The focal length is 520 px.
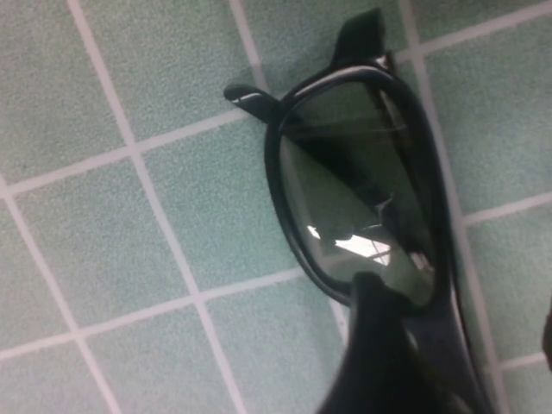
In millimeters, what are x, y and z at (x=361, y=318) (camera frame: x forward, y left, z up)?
(93, -16, -18)

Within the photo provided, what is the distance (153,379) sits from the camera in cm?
17.6

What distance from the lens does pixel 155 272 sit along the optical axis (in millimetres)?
164

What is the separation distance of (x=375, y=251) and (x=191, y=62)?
76mm

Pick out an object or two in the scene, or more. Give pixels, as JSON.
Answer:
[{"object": "glasses", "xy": [362, 181]}]

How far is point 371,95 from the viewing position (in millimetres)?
145

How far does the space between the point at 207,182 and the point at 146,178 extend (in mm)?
18

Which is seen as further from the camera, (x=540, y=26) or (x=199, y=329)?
(x=199, y=329)

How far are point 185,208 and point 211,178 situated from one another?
0.041ft

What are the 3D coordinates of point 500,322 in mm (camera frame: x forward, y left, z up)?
(165, -71, -33)

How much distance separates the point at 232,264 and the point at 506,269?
84 millimetres

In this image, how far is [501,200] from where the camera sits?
0.15 meters

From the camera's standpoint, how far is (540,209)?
0.507 ft

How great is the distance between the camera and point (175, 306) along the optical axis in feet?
0.55

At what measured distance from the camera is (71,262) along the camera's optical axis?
0.16 m

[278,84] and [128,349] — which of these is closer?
[278,84]

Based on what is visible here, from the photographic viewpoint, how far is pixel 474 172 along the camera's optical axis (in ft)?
0.50
